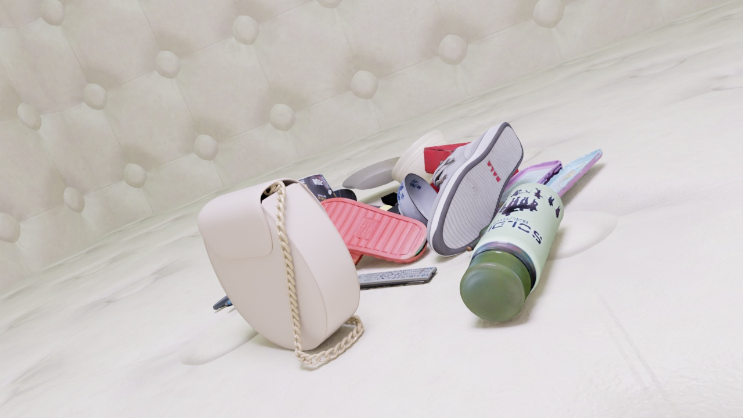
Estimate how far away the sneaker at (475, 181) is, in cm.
83.2
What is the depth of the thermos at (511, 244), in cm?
61.7
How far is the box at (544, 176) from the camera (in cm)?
86.6
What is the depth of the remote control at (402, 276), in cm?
75.3
